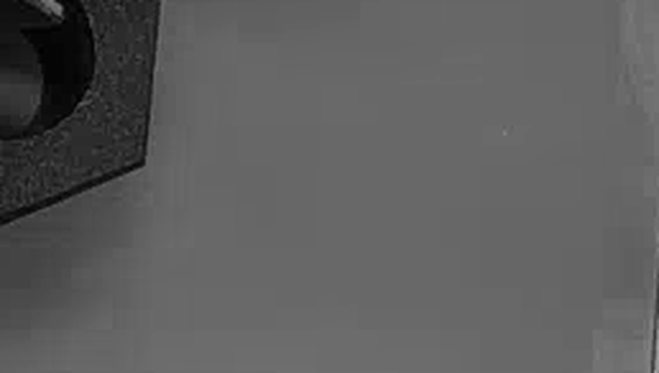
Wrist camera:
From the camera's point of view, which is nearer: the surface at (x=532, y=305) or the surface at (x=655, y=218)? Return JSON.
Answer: {"answer": "surface at (x=532, y=305)"}
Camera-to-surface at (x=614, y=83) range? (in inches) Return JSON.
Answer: {"answer_in": 20.8}
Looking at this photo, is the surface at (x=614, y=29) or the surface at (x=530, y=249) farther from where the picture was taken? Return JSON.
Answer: {"answer": "surface at (x=614, y=29)"}
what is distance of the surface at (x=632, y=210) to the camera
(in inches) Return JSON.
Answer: {"answer_in": 21.8}
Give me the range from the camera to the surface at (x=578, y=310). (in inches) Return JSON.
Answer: {"answer_in": 19.2}
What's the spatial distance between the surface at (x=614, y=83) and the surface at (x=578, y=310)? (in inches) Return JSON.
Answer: {"answer_in": 8.6}
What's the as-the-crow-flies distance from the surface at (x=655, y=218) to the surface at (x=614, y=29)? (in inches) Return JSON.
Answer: {"answer_in": 8.3}
